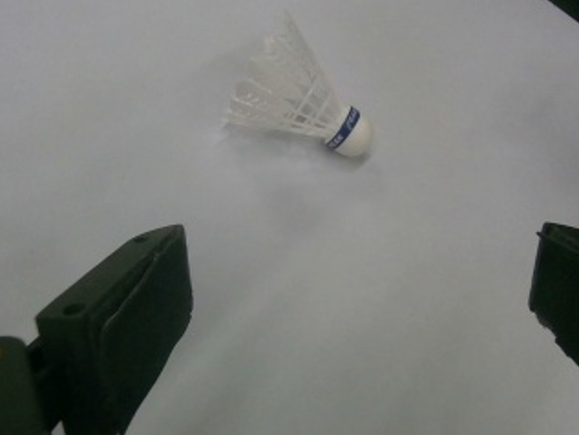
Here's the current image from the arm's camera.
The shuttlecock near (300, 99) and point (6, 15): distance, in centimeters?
About 17.2 centimeters

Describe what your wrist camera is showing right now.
A white shuttlecock with a blue band around its base lies on a plain, pale surface, with its rounded tip pointing to the lower right. Dark gripper fingers show at the left and right edges of the view, and another dark shape cuts across the top right corner.

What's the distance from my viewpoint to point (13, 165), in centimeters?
About 19.4 centimeters

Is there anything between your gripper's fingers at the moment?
No, the gripper is open and isn't holding anything.

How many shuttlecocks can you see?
Just one.

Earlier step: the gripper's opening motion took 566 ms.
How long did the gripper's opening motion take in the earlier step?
The opening motion took 566 ms.

